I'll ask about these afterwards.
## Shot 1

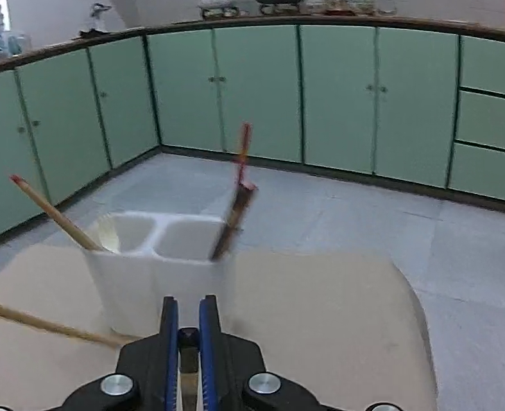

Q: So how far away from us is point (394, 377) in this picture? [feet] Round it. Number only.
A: 1
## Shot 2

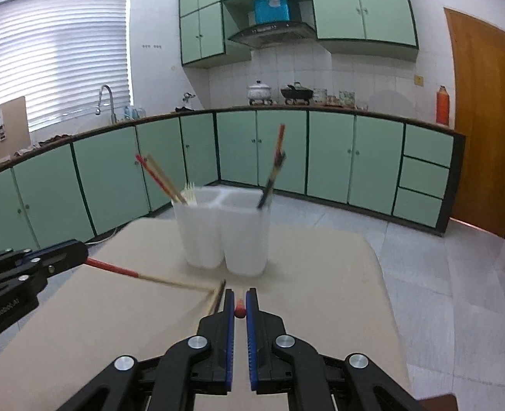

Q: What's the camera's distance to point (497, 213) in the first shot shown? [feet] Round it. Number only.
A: 5
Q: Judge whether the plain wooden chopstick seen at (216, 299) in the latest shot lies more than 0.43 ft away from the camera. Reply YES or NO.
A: YES
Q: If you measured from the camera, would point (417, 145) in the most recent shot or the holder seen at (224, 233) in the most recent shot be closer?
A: holder seen at (224, 233) in the most recent shot
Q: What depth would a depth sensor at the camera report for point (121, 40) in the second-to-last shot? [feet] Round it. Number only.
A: 6
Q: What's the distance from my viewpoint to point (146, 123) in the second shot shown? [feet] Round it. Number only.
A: 5
